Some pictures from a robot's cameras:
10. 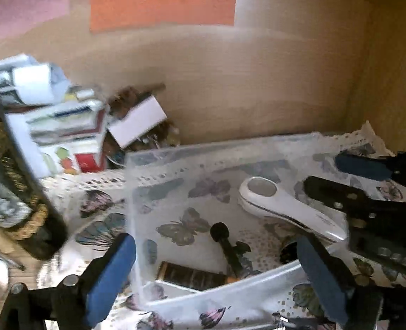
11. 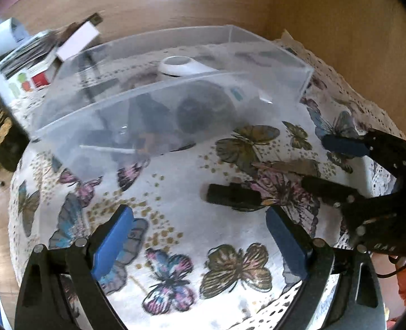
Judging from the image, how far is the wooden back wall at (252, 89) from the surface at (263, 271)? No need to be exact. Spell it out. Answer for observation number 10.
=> two hundred eighty-nine millimetres
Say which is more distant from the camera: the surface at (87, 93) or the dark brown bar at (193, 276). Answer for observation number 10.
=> the surface at (87, 93)
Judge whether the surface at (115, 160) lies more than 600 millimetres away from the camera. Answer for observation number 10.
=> no
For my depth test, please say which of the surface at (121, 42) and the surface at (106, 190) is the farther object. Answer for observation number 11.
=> the surface at (121, 42)
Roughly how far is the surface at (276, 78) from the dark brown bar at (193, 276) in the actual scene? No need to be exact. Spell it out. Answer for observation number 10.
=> three hundred forty millimetres
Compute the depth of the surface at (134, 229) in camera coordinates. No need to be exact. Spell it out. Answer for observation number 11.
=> one hundred seventeen millimetres
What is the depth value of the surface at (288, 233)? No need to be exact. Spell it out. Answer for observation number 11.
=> seventy-eight millimetres
